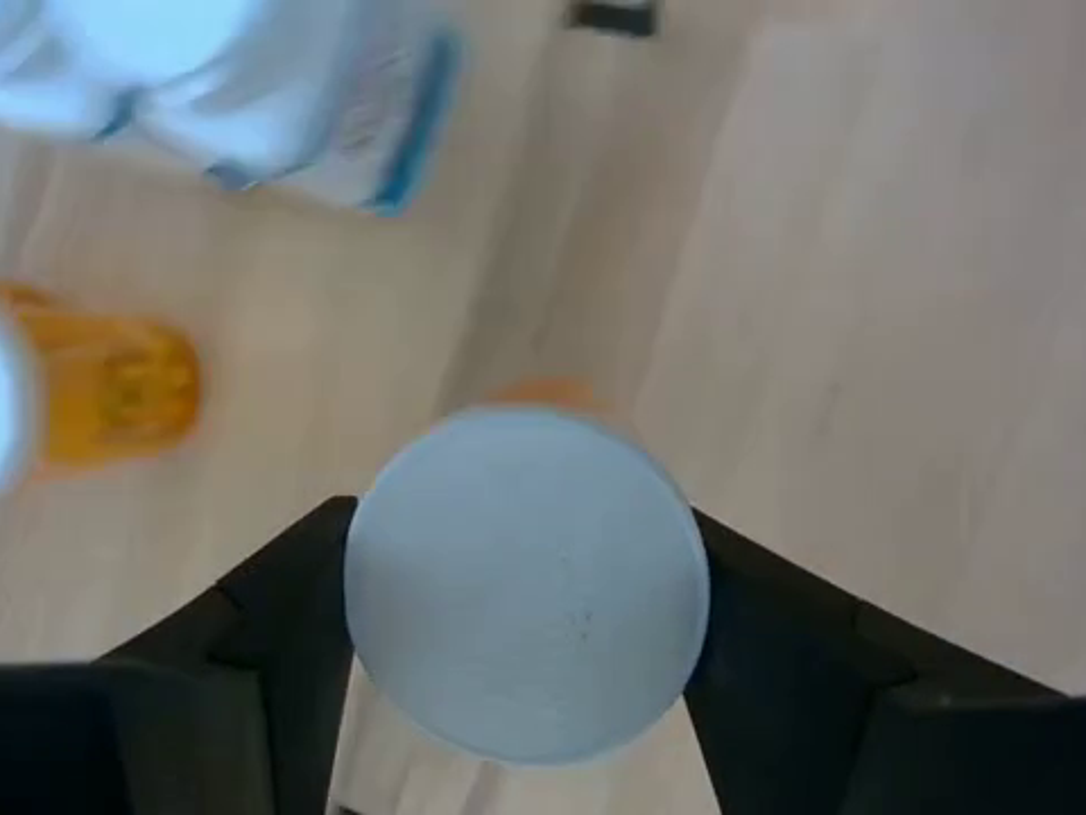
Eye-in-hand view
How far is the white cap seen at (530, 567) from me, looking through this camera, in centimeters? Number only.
8.6
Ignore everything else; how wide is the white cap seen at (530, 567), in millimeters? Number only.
43
